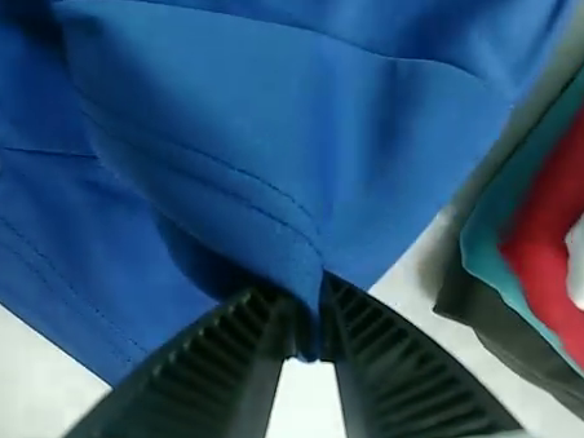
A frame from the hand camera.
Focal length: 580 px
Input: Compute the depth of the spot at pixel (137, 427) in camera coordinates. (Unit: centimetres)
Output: 8.7 centimetres
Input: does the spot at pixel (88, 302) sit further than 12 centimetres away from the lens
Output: yes
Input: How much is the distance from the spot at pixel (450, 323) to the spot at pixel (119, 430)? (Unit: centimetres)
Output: 17.6 centimetres
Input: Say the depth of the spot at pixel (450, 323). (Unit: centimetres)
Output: 23.7 centimetres
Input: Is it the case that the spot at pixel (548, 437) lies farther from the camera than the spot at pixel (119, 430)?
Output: yes
